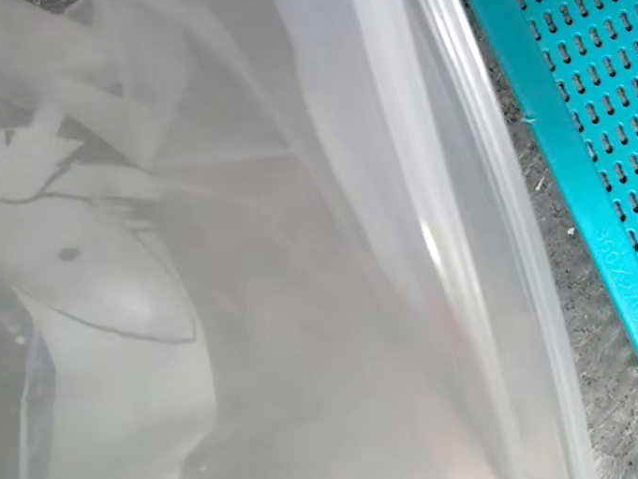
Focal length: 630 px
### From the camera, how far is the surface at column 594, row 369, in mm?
I'd say 281 millimetres.

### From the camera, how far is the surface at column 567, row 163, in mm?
I'd say 180 millimetres.

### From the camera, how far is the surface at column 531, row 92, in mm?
I'd say 180 millimetres.

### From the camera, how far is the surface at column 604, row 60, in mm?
I'd say 276 millimetres.

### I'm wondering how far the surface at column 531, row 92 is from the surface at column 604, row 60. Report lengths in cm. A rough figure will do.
It's about 13 centimetres.

